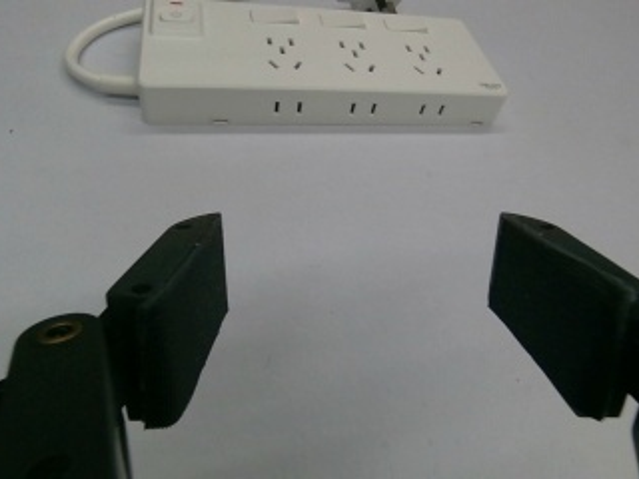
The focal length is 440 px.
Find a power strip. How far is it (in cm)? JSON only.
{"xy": [248, 64], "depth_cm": 23.7}
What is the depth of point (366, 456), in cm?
15.5
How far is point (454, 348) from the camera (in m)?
0.186
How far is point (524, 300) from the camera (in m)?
0.095
